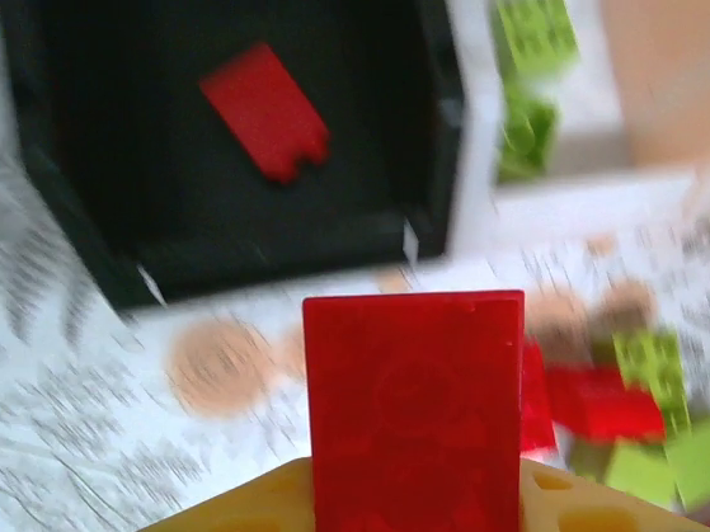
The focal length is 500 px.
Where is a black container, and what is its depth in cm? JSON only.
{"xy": [435, 151], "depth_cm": 15.4}
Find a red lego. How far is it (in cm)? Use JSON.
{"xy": [415, 437], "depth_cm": 8.3}
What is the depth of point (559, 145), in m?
0.235
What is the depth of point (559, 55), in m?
0.215
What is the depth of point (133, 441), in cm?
19.5
